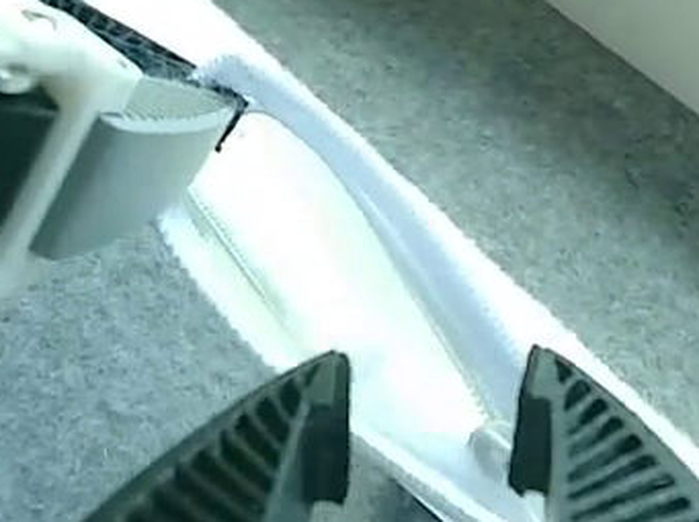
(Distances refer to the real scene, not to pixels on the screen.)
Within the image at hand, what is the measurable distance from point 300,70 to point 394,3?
8.7cm

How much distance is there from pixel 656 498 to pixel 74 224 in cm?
9.5

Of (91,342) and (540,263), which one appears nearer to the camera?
(91,342)

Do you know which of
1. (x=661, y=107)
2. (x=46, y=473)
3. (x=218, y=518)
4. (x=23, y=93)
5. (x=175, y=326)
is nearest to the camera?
(x=218, y=518)

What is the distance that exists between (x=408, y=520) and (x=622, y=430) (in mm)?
247

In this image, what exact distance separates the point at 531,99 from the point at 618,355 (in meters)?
0.16

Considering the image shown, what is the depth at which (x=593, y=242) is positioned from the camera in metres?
0.44

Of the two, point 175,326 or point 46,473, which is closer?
point 46,473

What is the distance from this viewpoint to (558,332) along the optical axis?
40.5cm

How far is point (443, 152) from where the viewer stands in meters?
0.47

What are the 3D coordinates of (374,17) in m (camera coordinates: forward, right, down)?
(0.526, 0.014, -0.141)

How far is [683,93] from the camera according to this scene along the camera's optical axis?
1.659 ft

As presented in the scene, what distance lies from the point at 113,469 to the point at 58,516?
23 millimetres

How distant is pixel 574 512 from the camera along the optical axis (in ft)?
0.31

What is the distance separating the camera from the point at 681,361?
40.3 cm

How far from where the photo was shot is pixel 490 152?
470 mm

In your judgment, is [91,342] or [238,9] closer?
[91,342]

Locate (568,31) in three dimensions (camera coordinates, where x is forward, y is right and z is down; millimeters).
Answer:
(540, 131, -138)

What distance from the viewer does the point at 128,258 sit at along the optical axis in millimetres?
395

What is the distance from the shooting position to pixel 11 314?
0.37m

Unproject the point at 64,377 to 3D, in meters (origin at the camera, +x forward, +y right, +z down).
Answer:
(0.359, -0.106, 0.043)

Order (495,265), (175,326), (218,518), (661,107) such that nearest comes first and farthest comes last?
(218,518), (175,326), (495,265), (661,107)

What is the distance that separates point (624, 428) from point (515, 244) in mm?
330
